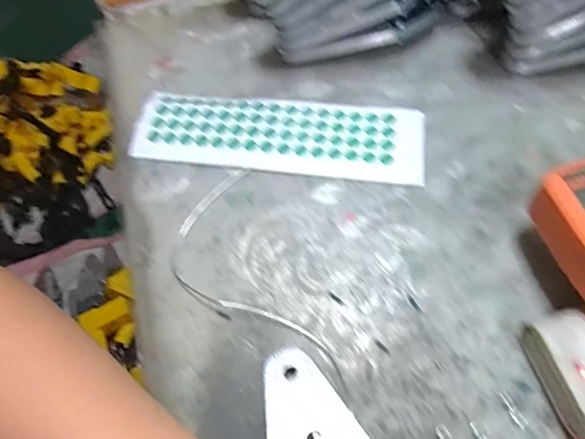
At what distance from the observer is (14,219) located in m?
1.216

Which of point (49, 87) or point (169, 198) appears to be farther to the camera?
point (49, 87)

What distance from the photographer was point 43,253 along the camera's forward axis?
117.0cm

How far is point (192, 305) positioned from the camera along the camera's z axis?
0.289 m

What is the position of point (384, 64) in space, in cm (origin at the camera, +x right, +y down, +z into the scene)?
(7.9, -13.4, 38.0)

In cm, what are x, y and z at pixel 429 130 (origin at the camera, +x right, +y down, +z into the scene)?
(10.7, -7.0, 34.4)

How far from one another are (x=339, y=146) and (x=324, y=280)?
108 mm

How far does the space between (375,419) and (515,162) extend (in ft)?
0.687

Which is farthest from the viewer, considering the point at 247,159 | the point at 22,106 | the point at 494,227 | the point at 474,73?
the point at 22,106

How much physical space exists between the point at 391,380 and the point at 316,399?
0.047 meters

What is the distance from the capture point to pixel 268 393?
0.809 ft

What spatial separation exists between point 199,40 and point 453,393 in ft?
1.181

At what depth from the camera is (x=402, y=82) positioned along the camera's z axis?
14.59 inches

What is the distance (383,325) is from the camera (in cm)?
27.4

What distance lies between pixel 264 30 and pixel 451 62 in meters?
0.171

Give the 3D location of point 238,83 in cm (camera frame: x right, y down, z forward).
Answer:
(-4.6, -11.7, 37.9)

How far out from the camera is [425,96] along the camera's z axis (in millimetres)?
363

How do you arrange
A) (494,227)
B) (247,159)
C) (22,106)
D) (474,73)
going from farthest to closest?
(22,106), (474,73), (247,159), (494,227)

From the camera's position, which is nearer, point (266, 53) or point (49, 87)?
point (266, 53)

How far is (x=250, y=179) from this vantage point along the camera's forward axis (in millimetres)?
333

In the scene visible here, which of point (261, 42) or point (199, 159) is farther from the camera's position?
point (261, 42)

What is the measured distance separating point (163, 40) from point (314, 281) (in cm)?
27.1

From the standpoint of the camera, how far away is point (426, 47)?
0.388 metres
